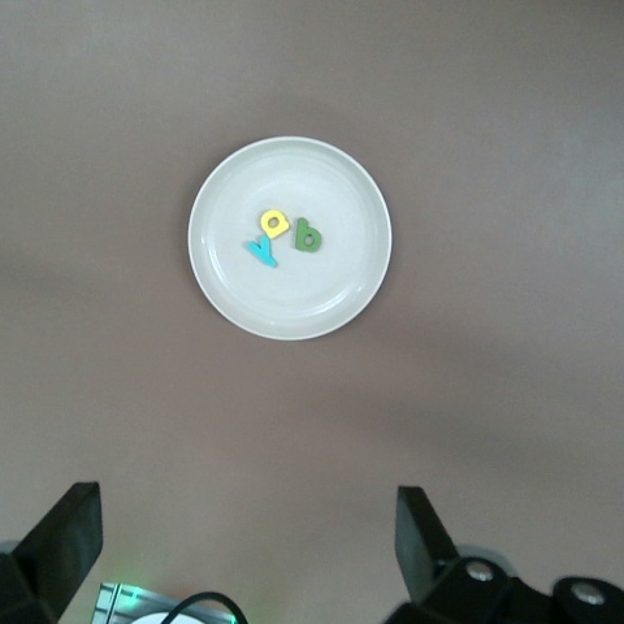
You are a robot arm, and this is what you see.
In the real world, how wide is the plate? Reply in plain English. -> Around 198mm, I'd say.
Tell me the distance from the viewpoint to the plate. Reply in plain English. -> 527mm, roughly.
